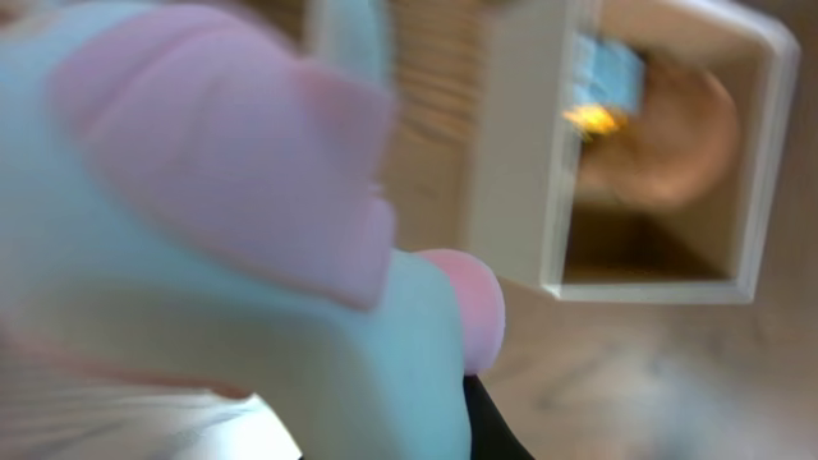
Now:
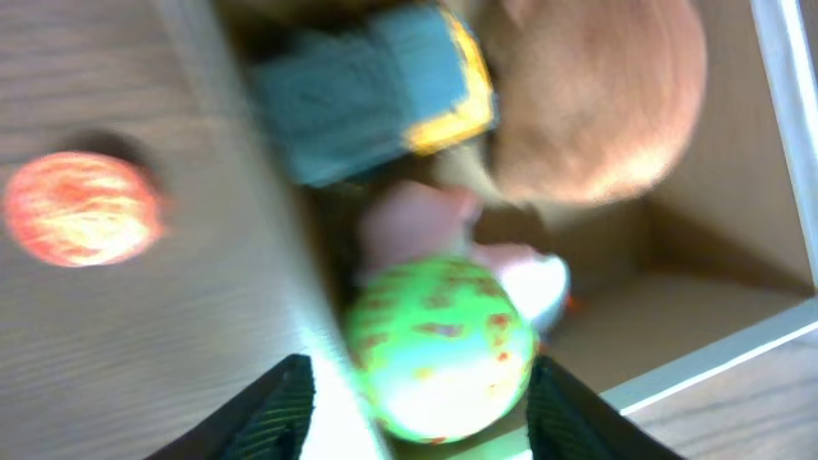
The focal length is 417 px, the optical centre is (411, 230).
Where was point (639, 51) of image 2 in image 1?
[662, 177]
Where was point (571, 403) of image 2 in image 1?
on the gripper
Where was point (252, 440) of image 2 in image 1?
on the gripper
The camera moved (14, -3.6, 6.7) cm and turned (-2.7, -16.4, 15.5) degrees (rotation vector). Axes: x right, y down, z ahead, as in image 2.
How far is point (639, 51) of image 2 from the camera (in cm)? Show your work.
Same point in image 1: (662, 177)
Lens distortion: small
With the camera's turn undone = (662, 177) rotated by (2.7, 16.4, -15.5) degrees = (832, 38)
Disparity in x = 832 - 639 = 193 px
Pixels from centre = 832 - 411 = 421 px
Depth = (focal length * move right - pixels from centre * move ahead) / disparity = (417 * 14 - 421 * 6.7) / 193 = (5838 - 2820.7) / 193 = 3017.3 / 193 = 15.6 cm
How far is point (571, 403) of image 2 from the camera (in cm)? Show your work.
Same point in image 1: it moves with the camera, so can't triangulate
Estimated depth: about 7.0 cm
